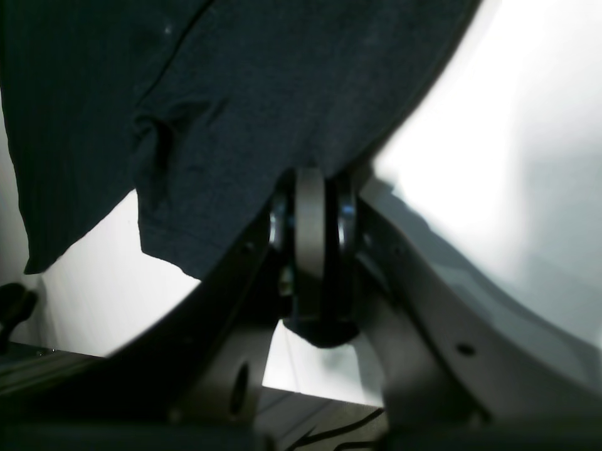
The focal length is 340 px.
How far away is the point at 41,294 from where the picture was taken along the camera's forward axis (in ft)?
1.425

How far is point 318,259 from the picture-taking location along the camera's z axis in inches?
3.54

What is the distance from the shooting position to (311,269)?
0.091 metres

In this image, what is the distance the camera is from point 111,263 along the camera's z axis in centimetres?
25.6

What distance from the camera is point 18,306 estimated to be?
1.485 feet

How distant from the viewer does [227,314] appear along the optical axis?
6.6 centimetres

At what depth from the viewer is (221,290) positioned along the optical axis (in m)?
0.072
